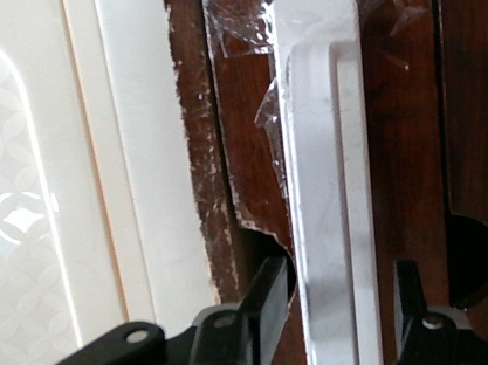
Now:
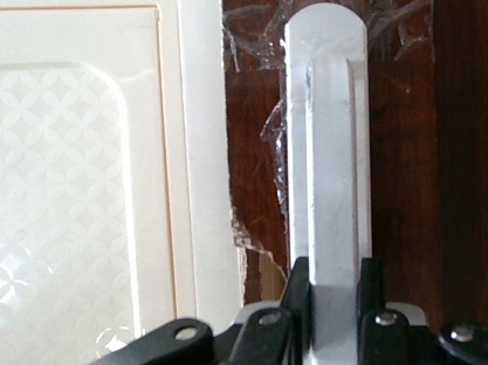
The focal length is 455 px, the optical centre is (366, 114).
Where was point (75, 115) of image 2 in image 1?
out of view
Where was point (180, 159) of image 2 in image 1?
[116, 161]
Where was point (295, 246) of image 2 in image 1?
moved
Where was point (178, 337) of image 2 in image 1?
on the gripper
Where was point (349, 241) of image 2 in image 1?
moved
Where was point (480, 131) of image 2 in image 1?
out of view
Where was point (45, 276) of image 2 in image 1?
out of view
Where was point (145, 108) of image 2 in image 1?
[55, 87]
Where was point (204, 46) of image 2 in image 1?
out of view
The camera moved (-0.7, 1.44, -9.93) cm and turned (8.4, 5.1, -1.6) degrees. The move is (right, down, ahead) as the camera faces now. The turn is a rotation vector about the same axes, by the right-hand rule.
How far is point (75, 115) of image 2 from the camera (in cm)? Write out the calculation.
In image 1: out of view, so can't triangulate
Depth by eye: about 26.0 cm
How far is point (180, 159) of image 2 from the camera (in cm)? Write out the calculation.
In image 1: (116, 161)
Lens distortion: small
With the camera's turn undone = (116, 161) rotated by (-8.4, -5.1, 1.6) degrees = (50, 226)
Parallax in x = 50 - 180 = -130 px
Pixels from centre = 50 - 366 = -316 px
Depth = (focal length * move right - pixels from centre * move ahead) / parallax = (455 * (-0.7) - (-316) * (-9.93)) / (-130) = (-318.5 - 3137.88) / (-130) = -3456.38 / (-130) = 26.6 cm
